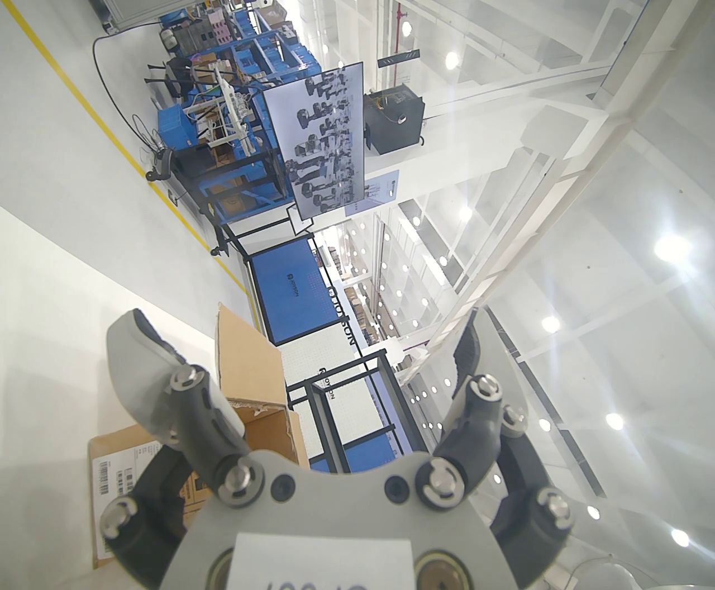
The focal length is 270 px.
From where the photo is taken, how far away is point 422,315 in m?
6.562

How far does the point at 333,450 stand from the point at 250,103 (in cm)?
381.7

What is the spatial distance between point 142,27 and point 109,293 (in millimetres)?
4661

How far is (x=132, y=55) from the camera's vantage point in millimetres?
2393

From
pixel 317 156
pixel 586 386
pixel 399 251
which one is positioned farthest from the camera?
pixel 399 251

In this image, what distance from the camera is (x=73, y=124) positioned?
52.04 inches

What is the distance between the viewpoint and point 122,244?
4.745ft

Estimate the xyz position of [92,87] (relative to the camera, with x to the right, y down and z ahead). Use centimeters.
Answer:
(-165.3, -141.0, 158.3)

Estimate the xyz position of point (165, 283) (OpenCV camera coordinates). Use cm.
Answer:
(-117.9, -11.1, 175.7)

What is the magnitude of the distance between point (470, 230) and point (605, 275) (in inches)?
84.16

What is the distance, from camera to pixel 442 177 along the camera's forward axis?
3.822m

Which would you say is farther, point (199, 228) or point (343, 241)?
point (343, 241)

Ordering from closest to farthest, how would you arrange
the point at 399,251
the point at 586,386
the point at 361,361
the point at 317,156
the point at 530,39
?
the point at 361,361, the point at 317,156, the point at 530,39, the point at 586,386, the point at 399,251

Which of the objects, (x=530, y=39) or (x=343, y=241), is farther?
(x=343, y=241)

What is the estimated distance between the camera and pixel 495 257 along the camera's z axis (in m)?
4.518

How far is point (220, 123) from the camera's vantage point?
285.3 cm

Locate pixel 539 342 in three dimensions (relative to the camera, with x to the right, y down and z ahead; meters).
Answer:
(3.681, 0.792, 4.836)

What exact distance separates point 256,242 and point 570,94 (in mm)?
4553

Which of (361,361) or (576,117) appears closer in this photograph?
(361,361)

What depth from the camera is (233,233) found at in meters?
3.651

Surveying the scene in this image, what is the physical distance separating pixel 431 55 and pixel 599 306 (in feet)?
14.895

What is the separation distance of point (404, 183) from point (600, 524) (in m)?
6.664

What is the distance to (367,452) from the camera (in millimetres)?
2872
